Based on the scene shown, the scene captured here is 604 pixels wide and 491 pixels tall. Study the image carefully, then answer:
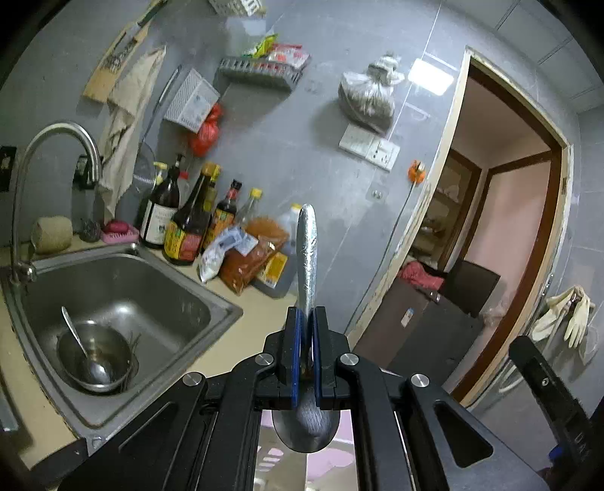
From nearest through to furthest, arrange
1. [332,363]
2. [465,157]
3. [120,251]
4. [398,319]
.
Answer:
1. [332,363]
2. [120,251]
3. [398,319]
4. [465,157]

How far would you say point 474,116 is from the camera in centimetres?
128.1

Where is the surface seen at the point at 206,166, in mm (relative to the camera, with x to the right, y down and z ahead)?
(-231, -212, 492)

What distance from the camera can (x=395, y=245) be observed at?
0.653 m

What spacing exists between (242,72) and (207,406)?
789 mm

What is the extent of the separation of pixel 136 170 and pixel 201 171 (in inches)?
8.19

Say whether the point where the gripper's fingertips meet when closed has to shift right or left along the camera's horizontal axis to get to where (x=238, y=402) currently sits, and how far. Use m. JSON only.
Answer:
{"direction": "left", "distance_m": 0.019}

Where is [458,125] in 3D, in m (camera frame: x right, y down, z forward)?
(1.449, -1.206, 1.542)

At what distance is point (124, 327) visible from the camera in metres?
0.408

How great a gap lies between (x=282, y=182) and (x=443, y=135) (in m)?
0.554

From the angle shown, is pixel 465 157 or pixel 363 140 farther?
pixel 465 157

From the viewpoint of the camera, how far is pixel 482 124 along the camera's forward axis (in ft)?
4.227

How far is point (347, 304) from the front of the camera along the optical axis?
69.7 cm

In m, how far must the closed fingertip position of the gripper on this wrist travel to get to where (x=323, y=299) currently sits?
0.582

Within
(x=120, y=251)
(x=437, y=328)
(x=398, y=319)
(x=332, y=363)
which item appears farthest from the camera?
(x=398, y=319)

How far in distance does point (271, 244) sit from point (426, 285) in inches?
55.40

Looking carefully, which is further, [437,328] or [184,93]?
[437,328]

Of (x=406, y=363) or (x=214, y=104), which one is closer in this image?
(x=214, y=104)

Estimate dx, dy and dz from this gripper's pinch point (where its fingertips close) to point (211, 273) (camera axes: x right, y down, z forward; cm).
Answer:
(-22.2, 1.1, 39.9)

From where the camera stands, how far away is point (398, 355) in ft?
3.468

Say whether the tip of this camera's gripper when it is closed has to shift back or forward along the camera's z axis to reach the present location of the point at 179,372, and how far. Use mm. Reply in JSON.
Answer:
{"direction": "forward", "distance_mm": 117}

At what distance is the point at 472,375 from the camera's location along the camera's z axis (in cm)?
76.3

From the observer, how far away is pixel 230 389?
62 millimetres

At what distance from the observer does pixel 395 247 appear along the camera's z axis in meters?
0.654

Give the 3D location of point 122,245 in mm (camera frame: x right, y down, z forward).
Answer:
(-452, -23, 450)

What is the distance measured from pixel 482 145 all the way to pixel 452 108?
63.55 inches

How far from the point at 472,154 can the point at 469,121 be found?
314 millimetres
